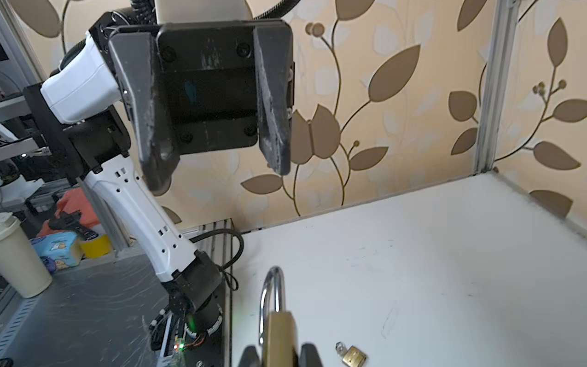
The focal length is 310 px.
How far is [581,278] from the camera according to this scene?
0.55m

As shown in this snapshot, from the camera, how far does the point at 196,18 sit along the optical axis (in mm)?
171

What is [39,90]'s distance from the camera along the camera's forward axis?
37.9 centimetres

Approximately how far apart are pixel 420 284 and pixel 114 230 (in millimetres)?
738

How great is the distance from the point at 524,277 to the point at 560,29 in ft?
1.50

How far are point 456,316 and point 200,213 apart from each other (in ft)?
2.04

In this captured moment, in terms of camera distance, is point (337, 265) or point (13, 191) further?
point (13, 191)

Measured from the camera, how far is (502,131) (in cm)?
82.7

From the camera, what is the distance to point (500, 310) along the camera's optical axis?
1.726 ft

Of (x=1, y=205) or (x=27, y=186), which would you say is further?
(x=27, y=186)

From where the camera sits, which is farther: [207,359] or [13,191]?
[13,191]

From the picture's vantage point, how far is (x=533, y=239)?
639 mm

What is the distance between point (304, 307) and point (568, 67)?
67.6cm

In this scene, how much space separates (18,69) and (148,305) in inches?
20.39

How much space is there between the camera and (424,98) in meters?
0.80

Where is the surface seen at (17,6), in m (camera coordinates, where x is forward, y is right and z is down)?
(0.575, -0.531, -0.318)

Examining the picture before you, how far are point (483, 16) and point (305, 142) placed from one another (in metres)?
0.49

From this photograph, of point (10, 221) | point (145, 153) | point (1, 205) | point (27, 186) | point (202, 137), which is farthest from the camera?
point (27, 186)

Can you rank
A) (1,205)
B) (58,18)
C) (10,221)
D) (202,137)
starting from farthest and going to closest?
(1,205), (10,221), (58,18), (202,137)

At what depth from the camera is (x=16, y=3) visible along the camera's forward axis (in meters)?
0.57

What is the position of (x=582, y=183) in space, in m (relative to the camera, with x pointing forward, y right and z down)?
(0.645, 0.580, 0.000)

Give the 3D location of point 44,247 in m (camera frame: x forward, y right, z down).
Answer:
(0.779, -0.649, 0.156)

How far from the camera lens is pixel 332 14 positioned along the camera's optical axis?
674mm
